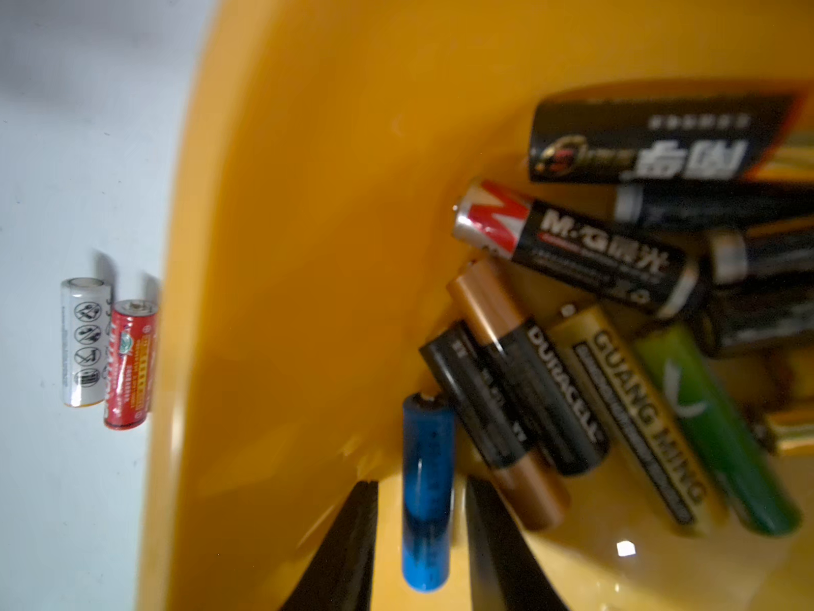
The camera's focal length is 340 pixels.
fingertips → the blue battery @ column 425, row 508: 0.8 cm.
